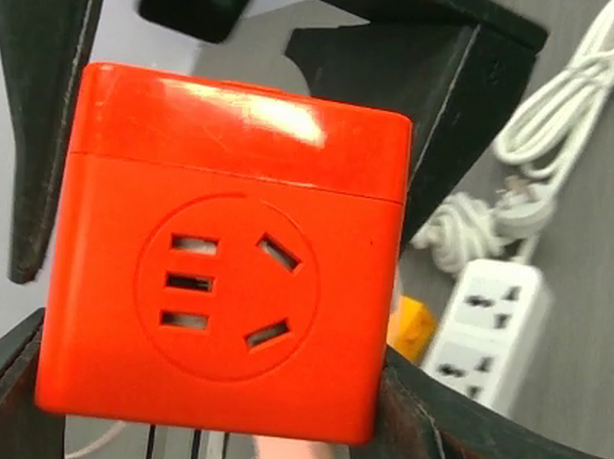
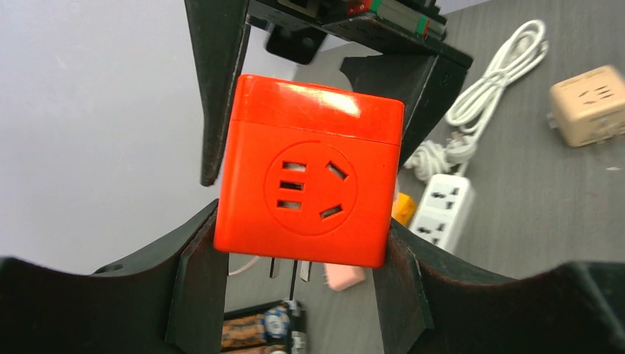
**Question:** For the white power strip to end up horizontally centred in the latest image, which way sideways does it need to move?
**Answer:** left

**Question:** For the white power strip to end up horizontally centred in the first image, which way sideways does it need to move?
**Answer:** left

